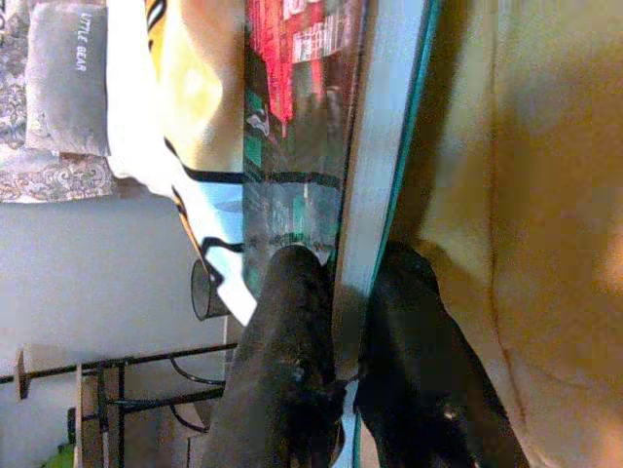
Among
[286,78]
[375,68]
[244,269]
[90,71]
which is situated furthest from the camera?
[90,71]

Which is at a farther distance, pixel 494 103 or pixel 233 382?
pixel 494 103

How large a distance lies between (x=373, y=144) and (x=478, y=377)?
0.134 ft

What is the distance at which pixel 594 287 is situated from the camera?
0.077 metres

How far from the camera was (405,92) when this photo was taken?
0.202ft

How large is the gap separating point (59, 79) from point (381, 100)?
1.133 metres

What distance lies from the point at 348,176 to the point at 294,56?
0.188 ft

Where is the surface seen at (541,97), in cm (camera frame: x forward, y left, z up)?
(7.6, -4.5, 2.6)

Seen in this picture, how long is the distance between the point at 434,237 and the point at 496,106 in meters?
0.035

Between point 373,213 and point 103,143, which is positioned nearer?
point 373,213

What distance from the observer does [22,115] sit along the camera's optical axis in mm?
1004

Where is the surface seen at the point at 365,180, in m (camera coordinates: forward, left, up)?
(0.067, -0.009, 0.008)

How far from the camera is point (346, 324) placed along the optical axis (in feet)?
0.251

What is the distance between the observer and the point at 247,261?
0.225 meters

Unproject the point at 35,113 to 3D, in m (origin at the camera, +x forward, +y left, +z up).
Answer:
(0.954, 0.670, 0.281)

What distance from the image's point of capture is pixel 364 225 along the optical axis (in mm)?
70

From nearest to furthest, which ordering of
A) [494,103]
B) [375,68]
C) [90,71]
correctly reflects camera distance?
[375,68], [494,103], [90,71]

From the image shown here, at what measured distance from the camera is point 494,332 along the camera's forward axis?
0.323 feet

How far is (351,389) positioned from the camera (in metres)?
0.077

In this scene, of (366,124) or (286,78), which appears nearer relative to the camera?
(366,124)

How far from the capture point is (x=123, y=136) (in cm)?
83.9

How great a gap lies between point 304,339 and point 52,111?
44.50 inches

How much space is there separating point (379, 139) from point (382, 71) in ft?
0.034
